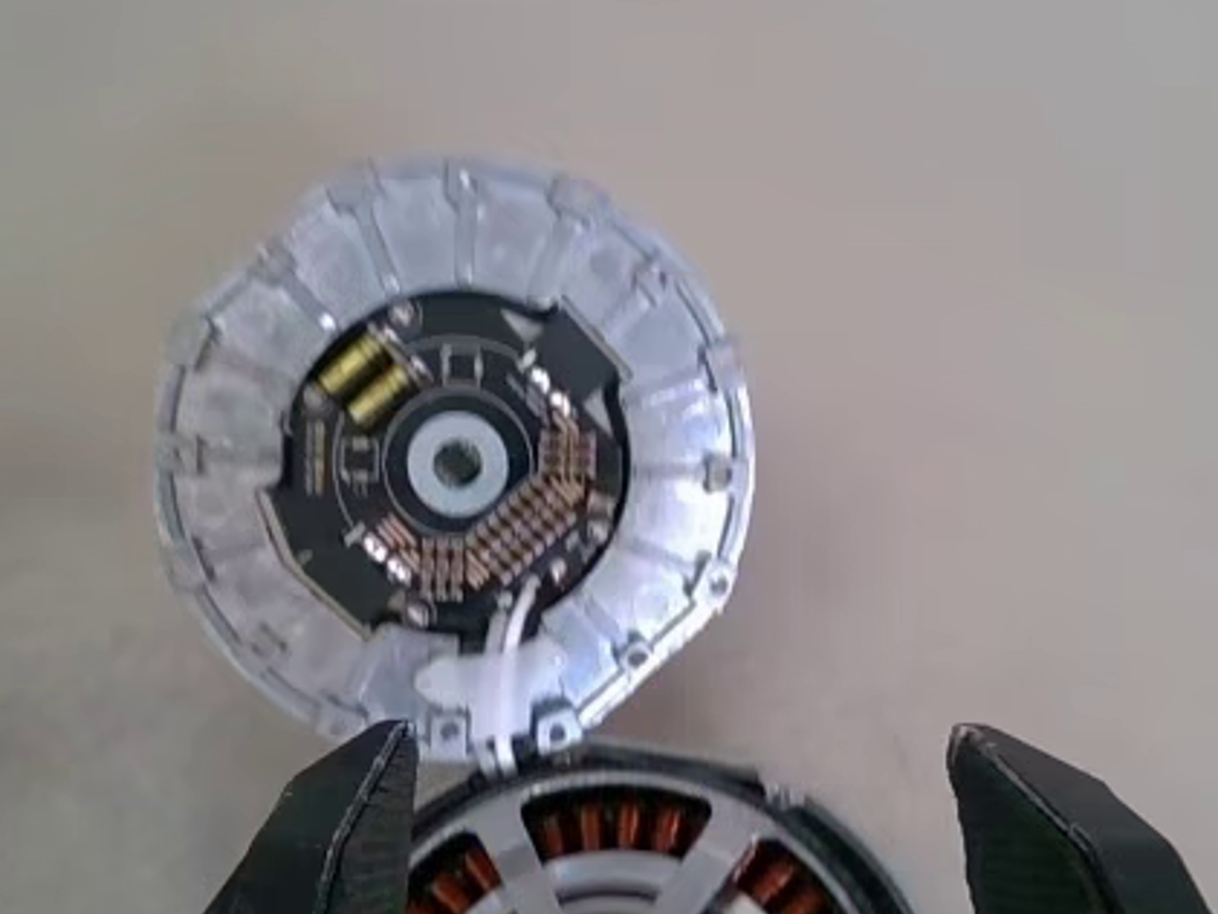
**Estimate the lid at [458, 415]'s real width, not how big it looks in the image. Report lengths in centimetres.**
8.4 cm

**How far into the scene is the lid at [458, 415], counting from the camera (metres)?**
0.162 m

